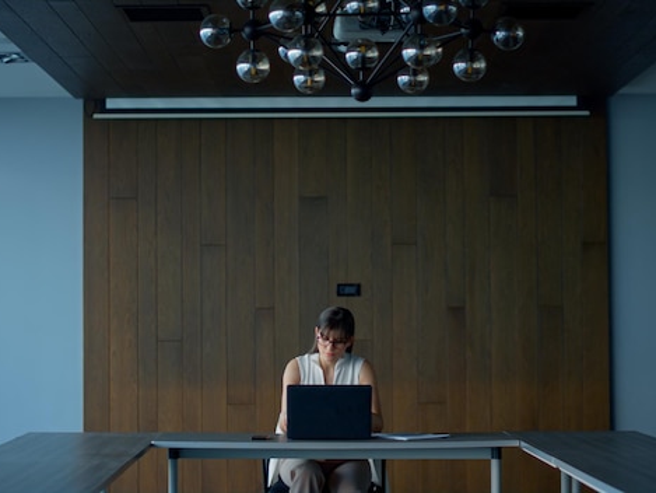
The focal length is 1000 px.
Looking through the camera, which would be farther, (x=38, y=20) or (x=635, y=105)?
(x=635, y=105)

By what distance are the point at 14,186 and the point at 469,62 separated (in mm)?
4780

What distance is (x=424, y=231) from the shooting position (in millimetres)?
8040

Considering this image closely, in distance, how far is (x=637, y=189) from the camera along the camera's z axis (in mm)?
8166

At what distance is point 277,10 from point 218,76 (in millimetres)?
3196

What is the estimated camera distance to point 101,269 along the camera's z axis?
8037 mm

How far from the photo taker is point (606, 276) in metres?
8.03

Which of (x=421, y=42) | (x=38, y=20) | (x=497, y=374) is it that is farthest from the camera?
(x=497, y=374)

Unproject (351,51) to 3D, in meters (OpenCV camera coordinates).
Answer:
(0.11, -0.92, 4.72)

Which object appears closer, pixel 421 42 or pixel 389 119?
pixel 421 42

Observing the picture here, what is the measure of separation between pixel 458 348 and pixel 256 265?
1.74 metres

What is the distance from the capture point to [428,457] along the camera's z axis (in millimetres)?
5064

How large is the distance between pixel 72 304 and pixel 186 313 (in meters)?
0.94

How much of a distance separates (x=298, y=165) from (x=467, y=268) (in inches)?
62.7

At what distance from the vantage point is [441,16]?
14.0 ft

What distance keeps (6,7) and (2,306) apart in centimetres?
315

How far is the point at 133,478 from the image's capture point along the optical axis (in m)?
7.93

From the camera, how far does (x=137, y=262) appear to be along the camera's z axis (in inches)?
317

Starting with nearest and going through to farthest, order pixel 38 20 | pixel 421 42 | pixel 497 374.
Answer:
pixel 421 42 < pixel 38 20 < pixel 497 374

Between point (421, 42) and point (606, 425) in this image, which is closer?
point (421, 42)

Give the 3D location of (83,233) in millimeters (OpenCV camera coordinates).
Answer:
(-1972, -107, 8107)

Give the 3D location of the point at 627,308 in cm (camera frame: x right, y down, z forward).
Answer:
(244, 51, 809)

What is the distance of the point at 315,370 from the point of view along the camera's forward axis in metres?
5.49
